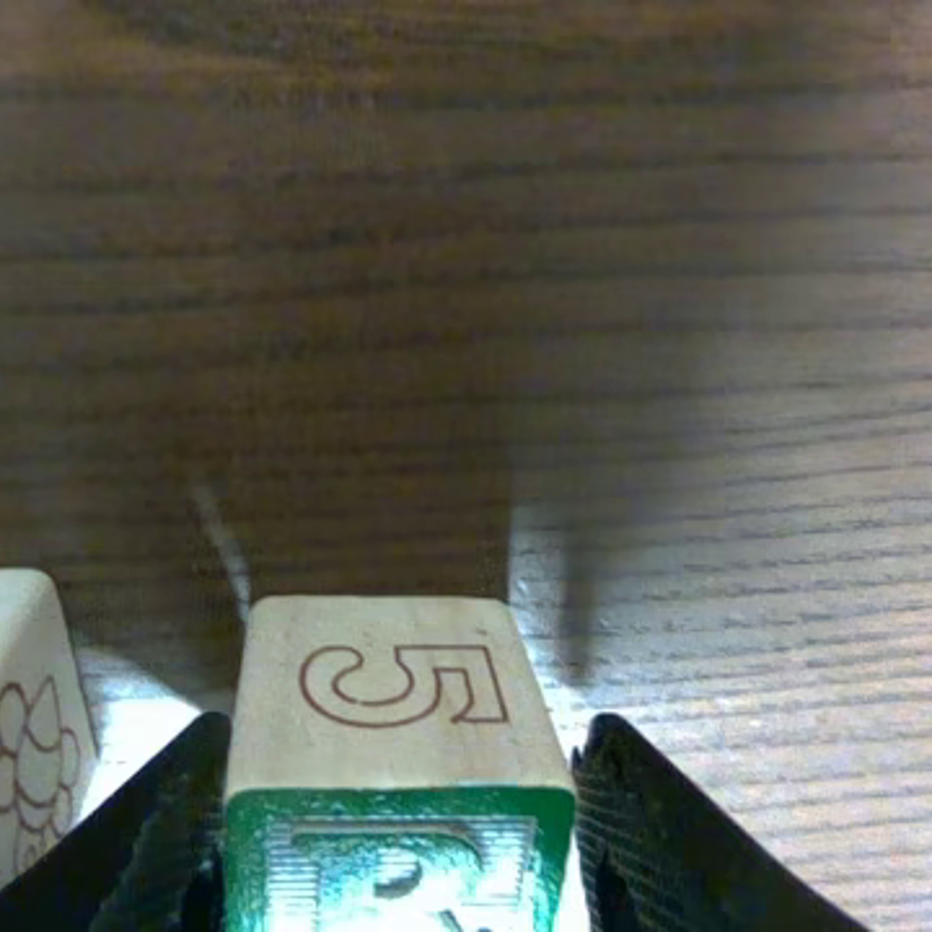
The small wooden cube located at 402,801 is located 0.025m from the end effector's fingertips.
